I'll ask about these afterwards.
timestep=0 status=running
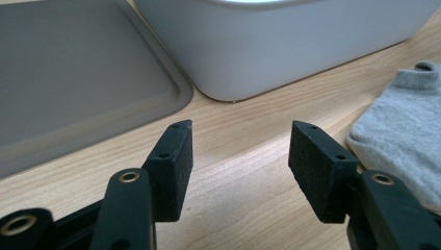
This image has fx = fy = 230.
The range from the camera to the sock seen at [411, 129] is 16.0 centimeters.
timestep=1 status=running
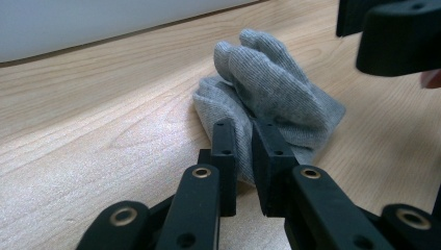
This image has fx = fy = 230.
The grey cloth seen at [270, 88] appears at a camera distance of 10.0 centimeters.
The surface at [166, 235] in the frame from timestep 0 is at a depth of 11.5 centimeters.
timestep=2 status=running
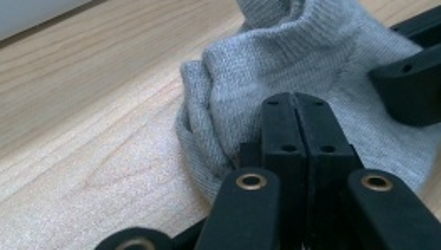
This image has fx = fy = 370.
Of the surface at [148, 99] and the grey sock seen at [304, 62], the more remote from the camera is the surface at [148, 99].
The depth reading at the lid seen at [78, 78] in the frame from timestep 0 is 18.3 centimeters.
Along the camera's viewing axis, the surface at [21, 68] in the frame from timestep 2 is 13.5 centimeters out.
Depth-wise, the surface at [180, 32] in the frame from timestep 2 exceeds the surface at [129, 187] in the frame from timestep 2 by 3.4 centimeters.
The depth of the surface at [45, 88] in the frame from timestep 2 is 13.1 centimeters.
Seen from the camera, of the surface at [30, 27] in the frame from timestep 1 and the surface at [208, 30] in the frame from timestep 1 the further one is the surface at [208, 30] in the frame from timestep 1.
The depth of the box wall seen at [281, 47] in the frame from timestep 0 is 15.7 centimeters.
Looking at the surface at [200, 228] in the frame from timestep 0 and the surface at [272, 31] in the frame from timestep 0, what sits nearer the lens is the surface at [200, 228] in the frame from timestep 0.
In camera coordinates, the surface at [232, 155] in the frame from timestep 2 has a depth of 8.8 centimeters.
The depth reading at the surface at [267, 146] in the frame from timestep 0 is 15.6 centimeters.
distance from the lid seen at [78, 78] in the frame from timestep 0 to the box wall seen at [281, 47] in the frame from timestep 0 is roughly 16.1 centimeters
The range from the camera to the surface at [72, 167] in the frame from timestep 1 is 9.6 centimeters.
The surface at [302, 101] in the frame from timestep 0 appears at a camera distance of 18.8 centimeters.
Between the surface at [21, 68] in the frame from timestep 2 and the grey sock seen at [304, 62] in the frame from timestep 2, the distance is 10.2 centimeters.
